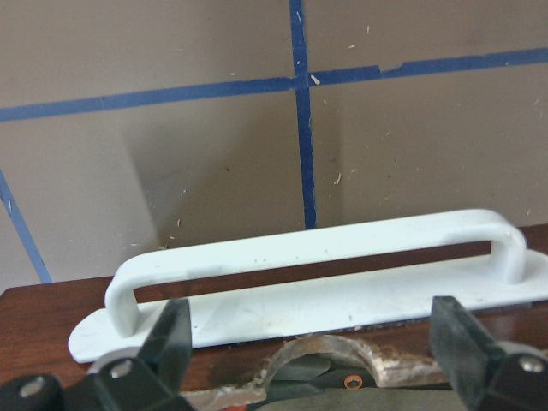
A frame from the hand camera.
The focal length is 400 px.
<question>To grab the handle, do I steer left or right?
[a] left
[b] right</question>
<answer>b</answer>
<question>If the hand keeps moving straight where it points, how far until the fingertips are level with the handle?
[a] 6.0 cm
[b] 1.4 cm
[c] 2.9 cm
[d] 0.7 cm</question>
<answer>c</answer>
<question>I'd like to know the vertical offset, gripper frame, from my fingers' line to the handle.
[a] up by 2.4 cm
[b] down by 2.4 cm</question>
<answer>a</answer>
